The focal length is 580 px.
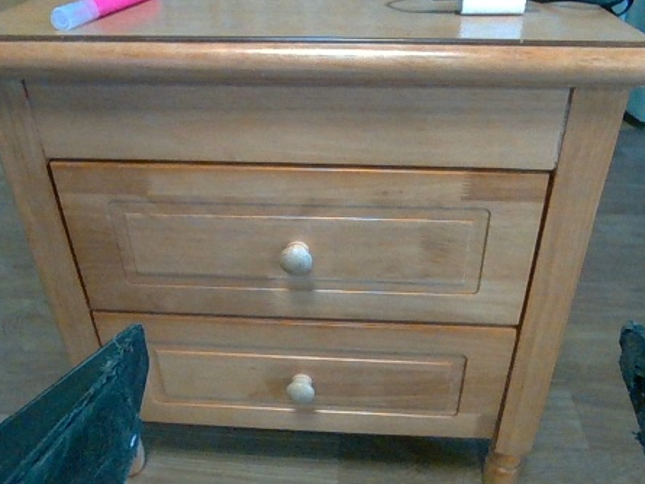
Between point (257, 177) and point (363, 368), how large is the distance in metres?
0.210

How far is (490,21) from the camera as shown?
401 mm

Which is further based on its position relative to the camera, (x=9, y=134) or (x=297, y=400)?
(x=297, y=400)

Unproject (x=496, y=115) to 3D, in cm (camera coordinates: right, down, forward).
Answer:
(11.6, -8.5, 38.0)

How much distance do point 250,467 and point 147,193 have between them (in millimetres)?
379

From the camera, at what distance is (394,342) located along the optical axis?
1.662 ft

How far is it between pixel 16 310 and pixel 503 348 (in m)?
0.751

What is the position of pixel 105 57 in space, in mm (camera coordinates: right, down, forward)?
(-141, -120, 368)

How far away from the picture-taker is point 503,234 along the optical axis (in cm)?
43.5

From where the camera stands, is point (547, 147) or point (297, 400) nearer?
point (547, 147)

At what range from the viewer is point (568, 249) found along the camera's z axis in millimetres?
436

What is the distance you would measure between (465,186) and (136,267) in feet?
0.895

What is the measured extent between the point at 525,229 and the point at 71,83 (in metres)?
0.342

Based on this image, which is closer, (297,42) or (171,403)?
(297,42)

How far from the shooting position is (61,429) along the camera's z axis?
74mm

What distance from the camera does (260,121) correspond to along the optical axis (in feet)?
1.299

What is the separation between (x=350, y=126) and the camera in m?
0.394

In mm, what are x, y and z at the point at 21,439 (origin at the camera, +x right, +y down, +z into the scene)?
(-37, 24, 72)

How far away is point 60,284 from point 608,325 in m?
0.741

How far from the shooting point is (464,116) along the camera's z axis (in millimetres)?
382

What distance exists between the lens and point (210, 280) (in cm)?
48.4
